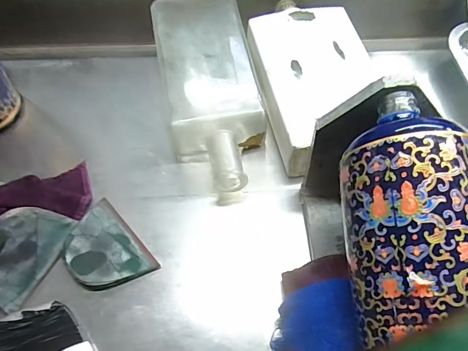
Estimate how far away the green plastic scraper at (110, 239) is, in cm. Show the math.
Edge pixels: (95, 202), (151, 272)
Real size ≈ 7.7 cm
Size in pixels = √((151 − 95)² + (272 − 202)²) = 90 px
Focal length ≈ 390 px
Distance = focal length × real size / size in pixels = 390 × 7.7 / 90 = 33.4 cm
